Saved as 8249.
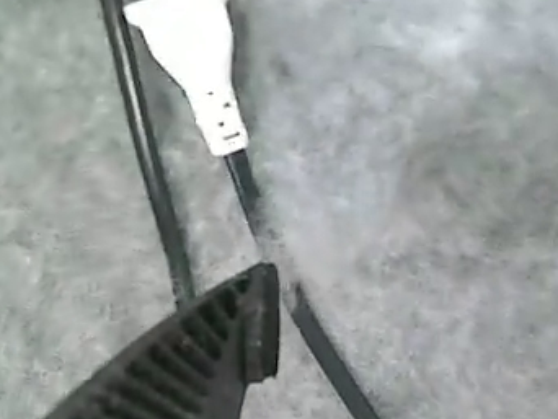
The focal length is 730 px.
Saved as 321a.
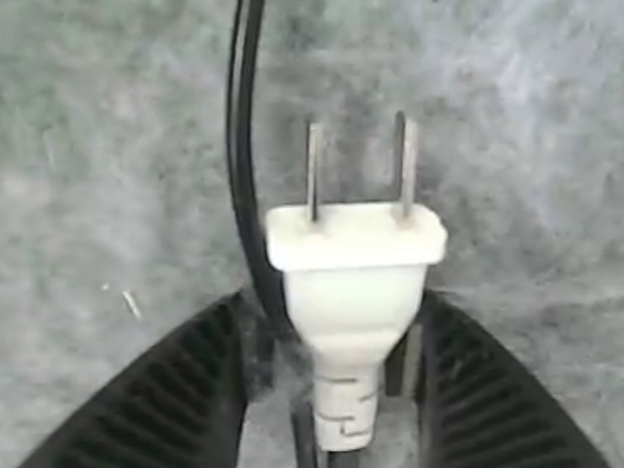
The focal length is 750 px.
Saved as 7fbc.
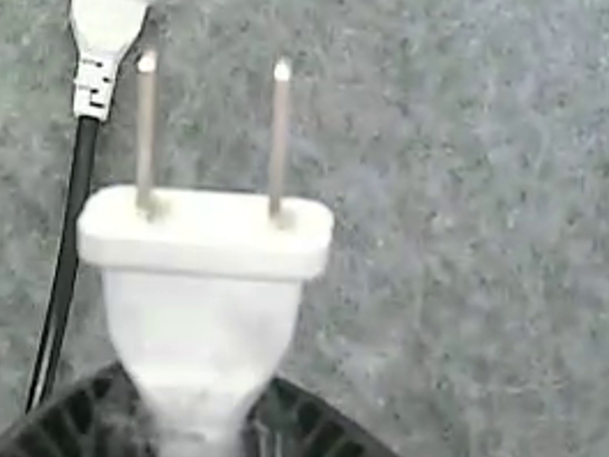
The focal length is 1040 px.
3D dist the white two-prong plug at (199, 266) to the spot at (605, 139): 239 mm
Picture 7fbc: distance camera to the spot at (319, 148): 299 mm
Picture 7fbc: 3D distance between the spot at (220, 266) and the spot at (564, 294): 221 mm
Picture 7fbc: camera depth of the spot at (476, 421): 303 mm
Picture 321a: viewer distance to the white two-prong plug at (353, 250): 98 mm
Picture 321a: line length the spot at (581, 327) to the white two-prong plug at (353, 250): 45 mm
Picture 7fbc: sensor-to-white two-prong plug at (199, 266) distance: 114 mm
